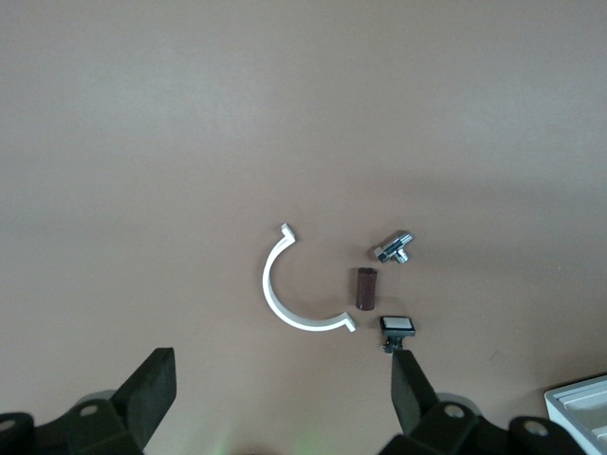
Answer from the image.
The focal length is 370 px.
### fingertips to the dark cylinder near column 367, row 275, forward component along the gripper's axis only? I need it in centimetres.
It's 38.3 centimetres.

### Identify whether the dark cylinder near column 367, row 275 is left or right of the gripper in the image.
Going by the photo, right.

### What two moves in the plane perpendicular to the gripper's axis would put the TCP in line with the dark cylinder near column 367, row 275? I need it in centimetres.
Go 10.1 centimetres to the right and 3.7 centimetres down.

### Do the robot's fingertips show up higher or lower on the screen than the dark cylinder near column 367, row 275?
The robot's fingertips are lower in the picture.

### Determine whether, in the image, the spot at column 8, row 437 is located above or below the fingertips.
In the image, the spot at column 8, row 437 is below the fingertips.

